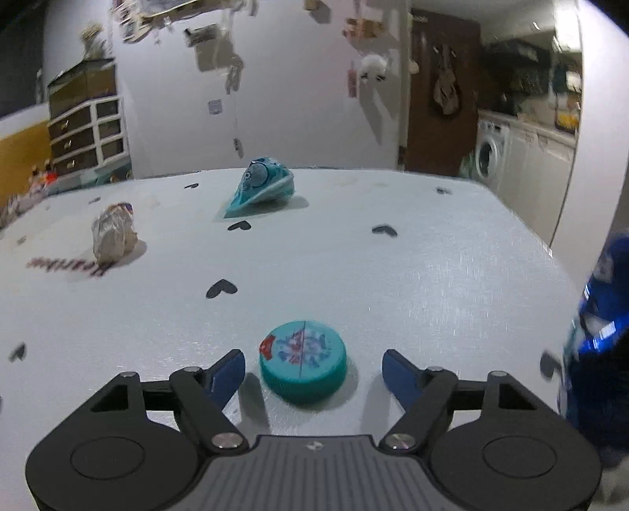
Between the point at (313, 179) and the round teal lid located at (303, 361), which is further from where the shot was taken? The point at (313, 179) is deeper.
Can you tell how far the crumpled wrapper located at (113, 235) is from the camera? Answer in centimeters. I'd estimate 25.8 centimeters.
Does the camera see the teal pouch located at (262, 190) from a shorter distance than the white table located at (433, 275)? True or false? false
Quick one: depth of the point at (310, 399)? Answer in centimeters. 14.8 centimeters.
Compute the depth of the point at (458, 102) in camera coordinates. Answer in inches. It's about 90.0 inches away.
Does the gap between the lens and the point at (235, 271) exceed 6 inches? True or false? true
